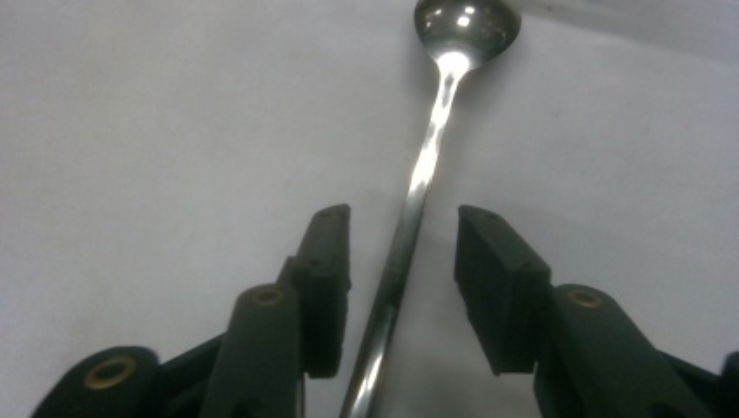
(1) If you measured from the camera, would the point at column 698, row 330 or the point at column 318, row 61 be closer?
1: the point at column 698, row 330
2: the point at column 318, row 61
Solution: 1
(2) From the point at column 316, row 157, how far is the spoon at column 431, row 164?
1: 4.0 cm
2: 6.3 cm
3: 9.9 cm
4: 15.6 cm
Solution: 1
(3) Is it the point at column 345, row 82 or the point at column 469, row 258 that's farther from the camera?
1: the point at column 345, row 82
2: the point at column 469, row 258
Solution: 1
(4) Which one's nearer, the point at column 316, row 157 or the point at column 54, row 399?
1: the point at column 316, row 157
2: the point at column 54, row 399
Solution: 2
(5) Find the distance between the spoon at column 431, row 164 and the camera.
1: 13.0 cm
2: 8.1 cm
Solution: 1
(6) What depth would a depth sensor at the camera report for the point at column 323, row 87?
1: 14.1 cm
2: 28.7 cm
3: 20.1 cm
4: 9.9 cm
Solution: 1
